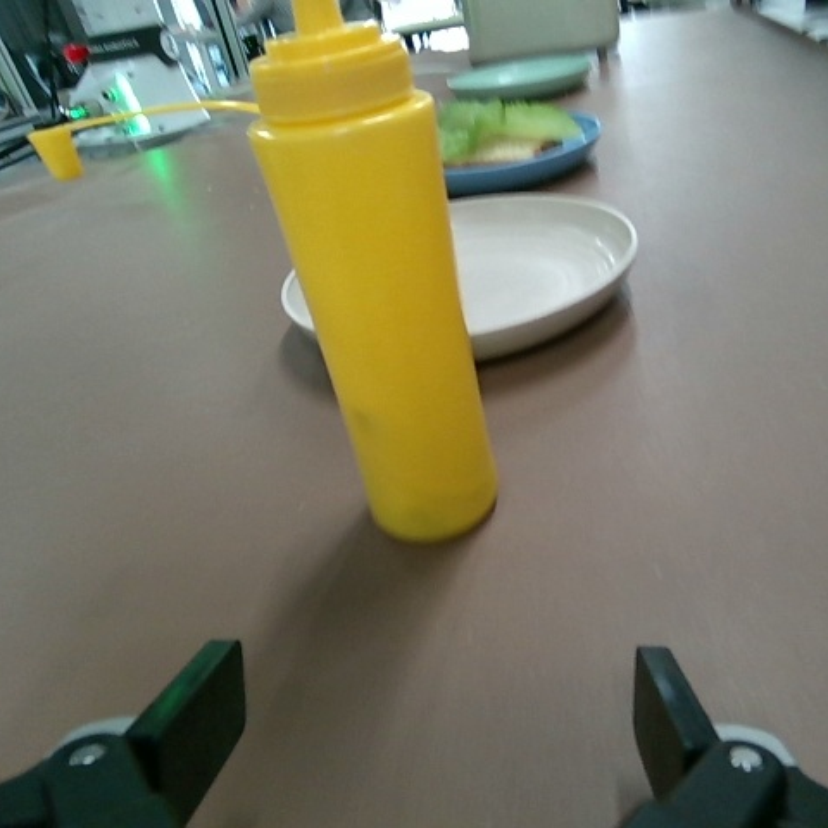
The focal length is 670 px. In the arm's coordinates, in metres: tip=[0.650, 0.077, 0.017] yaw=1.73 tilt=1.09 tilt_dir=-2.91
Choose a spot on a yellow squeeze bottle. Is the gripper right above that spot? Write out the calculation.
Yellow squeeze bottle: at (373, 275)
Going straight down, the gripper lands at: (459, 703)
Gap right in the picture: about -0.006 m
Gap up in the picture: about 0.061 m
Picture right, in the arm's axes = (cos(yaw), sin(yaw)) = (cos(1.73), sin(1.73)) = (-0.159, 0.987)
Picture up, in the arm's axes = (-sin(yaw), cos(yaw)) = (-0.987, -0.159)
Move = gap right * picture right + gap up * picture up = -0.006 * (-0.159, 0.987) + 0.061 * (-0.987, -0.159) = (-0.059, -0.016) m
Target = tip + move = (0.650, 0.077) + (-0.059, -0.016) = (0.591, 0.061) m
Length of the move = sqrt((-0.059)^2 + (-0.016)^2) = 0.061 m
Lined up (within 0.02 m)? 0.061 >= 0.02, so no
